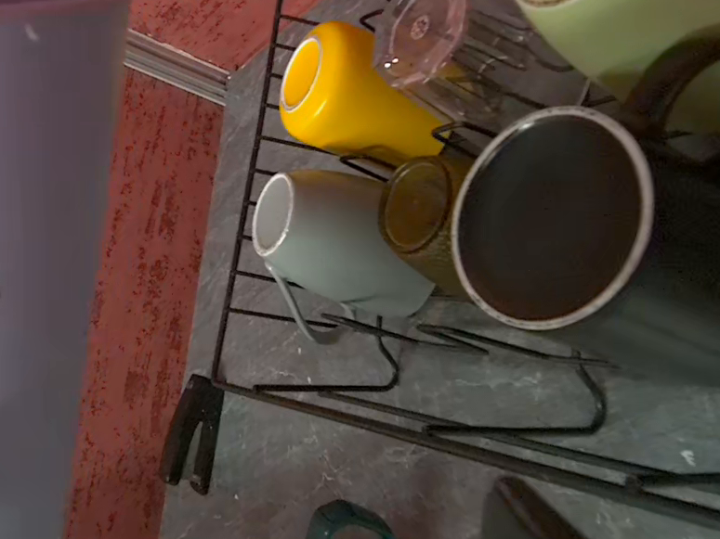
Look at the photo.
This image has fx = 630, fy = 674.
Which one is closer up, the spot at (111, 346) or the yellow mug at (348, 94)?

The yellow mug at (348, 94).

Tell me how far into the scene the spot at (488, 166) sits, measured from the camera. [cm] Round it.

28 cm.

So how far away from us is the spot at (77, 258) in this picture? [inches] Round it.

4 in.

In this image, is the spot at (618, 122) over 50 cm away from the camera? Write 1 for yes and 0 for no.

0

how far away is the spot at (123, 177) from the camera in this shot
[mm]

792 mm.

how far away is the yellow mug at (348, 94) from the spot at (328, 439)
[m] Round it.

0.26 m.

